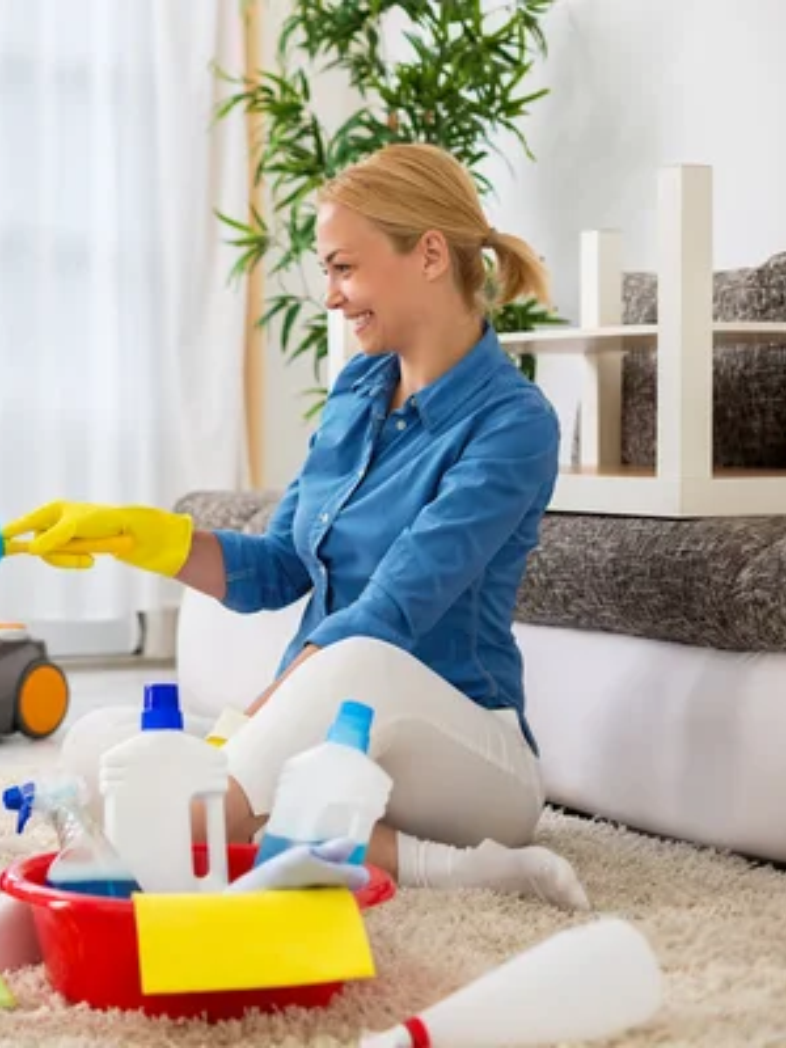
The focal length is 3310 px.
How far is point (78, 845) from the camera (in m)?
3.50
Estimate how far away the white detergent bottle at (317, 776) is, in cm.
346.4
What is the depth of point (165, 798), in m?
3.46
